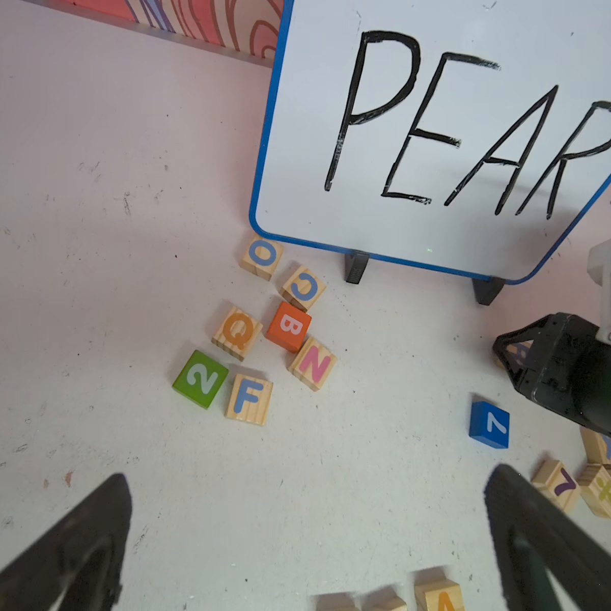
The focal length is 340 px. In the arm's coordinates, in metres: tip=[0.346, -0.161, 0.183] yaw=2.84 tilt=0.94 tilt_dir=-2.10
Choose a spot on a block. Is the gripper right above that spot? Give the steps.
Block: at (199, 380)
Where the gripper would land: (221, 480)
Gap right in the picture ≈ -0.023 m
Gap up in the picture ≈ 0.061 m
Picture right, in the arm's axes = (cos(yaw), sin(yaw)) = (cos(2.84), sin(2.84)) = (-0.955, 0.297)
Picture up, in the arm's axes = (-sin(yaw), cos(yaw)) = (-0.297, -0.955)
Move = gap right * picture right + gap up * picture up = -0.023 * (-0.955, 0.297) + 0.061 * (-0.297, -0.955) = (0.004, -0.065) m
Target = tip + move = (0.346, -0.161) + (0.004, -0.065) = (0.350, -0.226) m
Distance to move = sqrt(0.004^2 + (-0.065)^2) = 0.065 m
Lined up (within 0.02 m)? 0.065 >= 0.02, so no
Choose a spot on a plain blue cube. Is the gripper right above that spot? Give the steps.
Plain blue cube: at (488, 418)
Where the gripper would land: (221, 480)
Gap right in the picture ≈ 0.227 m
Gap up in the picture ≈ 0.044 m
Picture right, in the arm's axes = (cos(yaw), sin(yaw)) = (cos(2.84), sin(2.84)) = (-0.955, 0.297)
Picture up, in the arm's axes = (-sin(yaw), cos(yaw)) = (-0.297, -0.955)
Move = gap right * picture right + gap up * picture up = 0.227 * (-0.955, 0.297) + 0.044 * (-0.297, -0.955) = (-0.230, 0.025) m
Target = tip + move = (0.346, -0.161) + (-0.230, 0.025) = (0.116, -0.136) m
Distance to move = sqrt((-0.230)^2 + 0.025^2) = 0.231 m
Lined up (within 0.02 m)? 0.231 >= 0.02, so no
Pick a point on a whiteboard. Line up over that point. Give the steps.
Whiteboard: at (403, 85)
Where the gripper would land: (221, 480)
Gap right in the picture ≈ 0.087 m
Gap up in the picture ≈ 0.233 m
Picture right, in the arm's axes = (cos(yaw), sin(yaw)) = (cos(2.84), sin(2.84)) = (-0.955, 0.297)
Picture up, in the arm's axes = (-sin(yaw), cos(yaw)) = (-0.297, -0.955)
Move = gap right * picture right + gap up * picture up = 0.087 * (-0.955, 0.297) + 0.233 * (-0.297, -0.955) = (-0.152, -0.197) m
Target = tip + move = (0.346, -0.161) + (-0.152, -0.197) = (0.194, -0.358) m
Distance to move = sqrt((-0.152)^2 + (-0.197)^2) = 0.249 m
Lined up already (within 0.02 m)? 0.249 >= 0.02, so no
